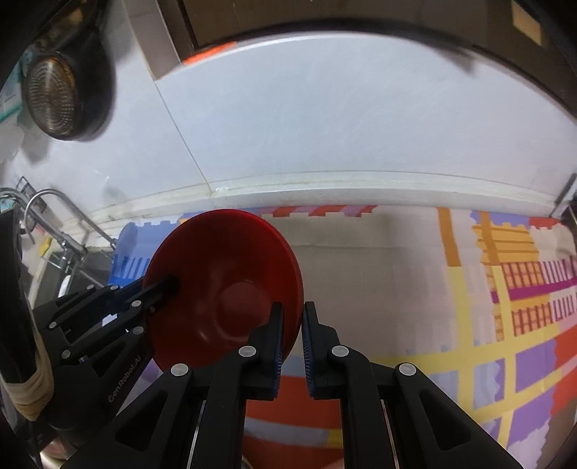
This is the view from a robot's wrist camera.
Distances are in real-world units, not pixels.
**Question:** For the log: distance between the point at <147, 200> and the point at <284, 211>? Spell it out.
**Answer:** Twenty-seven centimetres.

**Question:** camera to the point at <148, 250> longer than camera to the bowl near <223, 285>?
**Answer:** Yes.

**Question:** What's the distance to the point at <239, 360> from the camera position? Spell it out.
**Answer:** Seven centimetres.

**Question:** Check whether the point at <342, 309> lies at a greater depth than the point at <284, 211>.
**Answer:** No.

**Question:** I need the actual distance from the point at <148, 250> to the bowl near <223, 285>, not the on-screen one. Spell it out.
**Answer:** Twenty-seven centimetres.

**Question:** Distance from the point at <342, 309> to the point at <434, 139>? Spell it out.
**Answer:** Twenty-four centimetres.

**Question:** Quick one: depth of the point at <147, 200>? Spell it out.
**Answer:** Thirty-five centimetres.

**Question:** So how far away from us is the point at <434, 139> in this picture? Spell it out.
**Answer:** Twenty-one centimetres.

